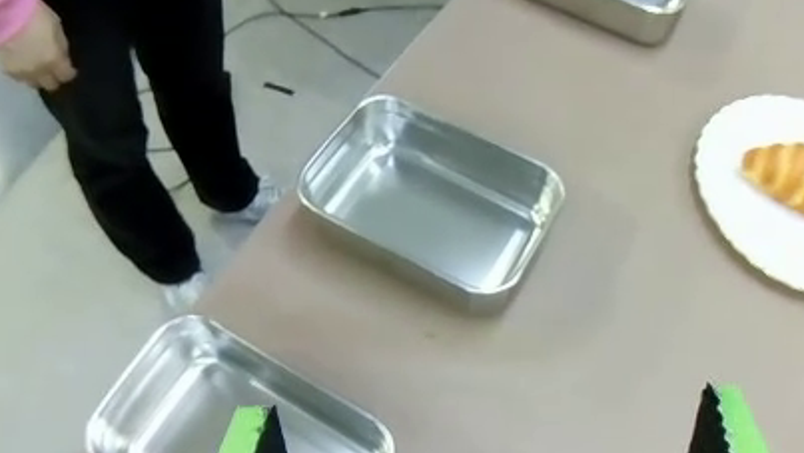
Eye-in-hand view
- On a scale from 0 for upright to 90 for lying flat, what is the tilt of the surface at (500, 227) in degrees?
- 89°
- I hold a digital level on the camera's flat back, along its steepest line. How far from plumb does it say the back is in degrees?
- 57°
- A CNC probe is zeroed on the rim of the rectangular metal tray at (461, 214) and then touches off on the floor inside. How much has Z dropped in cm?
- 5.2 centimetres
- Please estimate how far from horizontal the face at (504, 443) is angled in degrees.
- 0°
